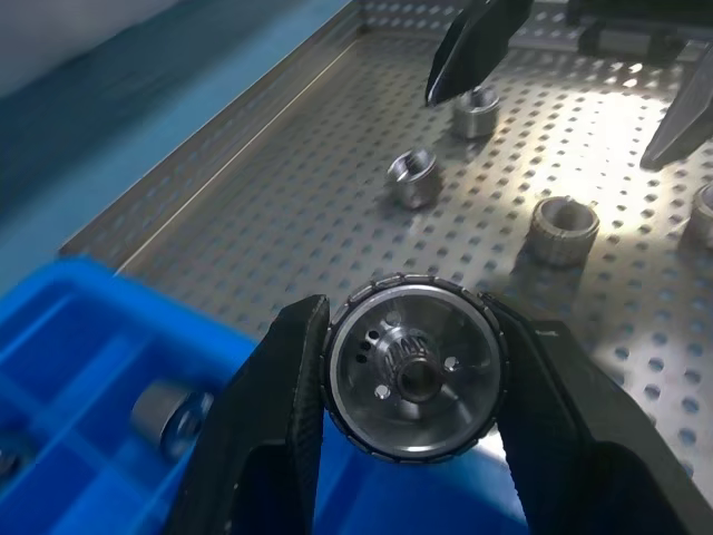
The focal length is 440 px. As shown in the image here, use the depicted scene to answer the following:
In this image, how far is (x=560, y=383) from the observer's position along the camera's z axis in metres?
0.068

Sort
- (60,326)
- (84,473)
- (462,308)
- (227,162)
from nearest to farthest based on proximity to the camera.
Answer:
(462,308)
(84,473)
(60,326)
(227,162)

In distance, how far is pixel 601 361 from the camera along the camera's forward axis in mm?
208

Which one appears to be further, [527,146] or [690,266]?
[527,146]

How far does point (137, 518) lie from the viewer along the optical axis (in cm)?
15.5

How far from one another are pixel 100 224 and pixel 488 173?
0.876ft

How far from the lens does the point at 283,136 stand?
375mm

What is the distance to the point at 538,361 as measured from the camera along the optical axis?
7.3 cm

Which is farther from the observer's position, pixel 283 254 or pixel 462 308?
pixel 283 254

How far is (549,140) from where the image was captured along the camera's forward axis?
12.53 inches

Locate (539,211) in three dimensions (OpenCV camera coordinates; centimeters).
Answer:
(10.5, -3.5, 24.6)

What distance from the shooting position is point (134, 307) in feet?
0.657

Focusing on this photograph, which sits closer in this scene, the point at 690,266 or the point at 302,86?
the point at 690,266

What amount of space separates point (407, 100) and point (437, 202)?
0.134m

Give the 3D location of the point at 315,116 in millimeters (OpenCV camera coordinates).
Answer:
(-36, -140, 388)

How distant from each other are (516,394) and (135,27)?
2.306 ft

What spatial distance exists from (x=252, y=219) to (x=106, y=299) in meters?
0.127

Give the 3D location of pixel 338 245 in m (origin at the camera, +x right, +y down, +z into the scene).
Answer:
(-0.011, -0.017, 0.284)

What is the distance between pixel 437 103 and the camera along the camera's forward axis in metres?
0.163

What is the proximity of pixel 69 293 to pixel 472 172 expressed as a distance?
261mm

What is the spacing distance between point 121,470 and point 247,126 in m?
0.283

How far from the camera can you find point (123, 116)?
43.0 centimetres

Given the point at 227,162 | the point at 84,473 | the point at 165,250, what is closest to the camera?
the point at 84,473
